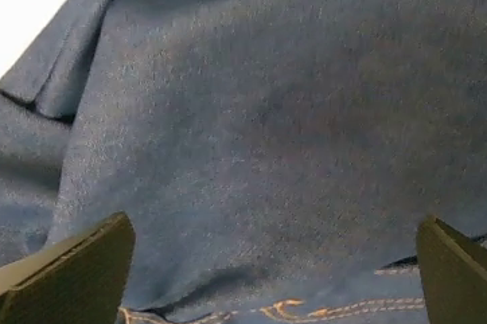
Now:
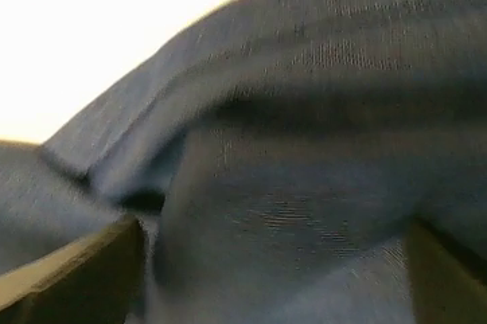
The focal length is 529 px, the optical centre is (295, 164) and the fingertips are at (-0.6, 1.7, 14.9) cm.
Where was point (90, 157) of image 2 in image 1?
[37, 85]
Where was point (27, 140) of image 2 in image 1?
out of view
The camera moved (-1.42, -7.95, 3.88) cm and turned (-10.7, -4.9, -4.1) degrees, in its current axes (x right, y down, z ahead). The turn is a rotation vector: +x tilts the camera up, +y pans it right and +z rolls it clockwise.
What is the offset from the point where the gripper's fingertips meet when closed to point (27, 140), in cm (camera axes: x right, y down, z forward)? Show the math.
Match in image 1: out of view, so can't triangulate
Estimated depth: about 18.4 cm
Right of the camera = (x - centre x) * depth / focal length = (27 - 295) * 18.4 / 529 = -9.3 cm
Down from the camera = (y - centre y) * depth / focal length = (140 - 164) * 18.4 / 529 = -0.8 cm
Offset = (right, down, depth) - fingertips = (-9.3, -0.8, 18.4) - (-0.6, 1.7, 14.9) = (-8.7, -2.5, 3.5) cm
Would the fingertips close on that exact spot? no
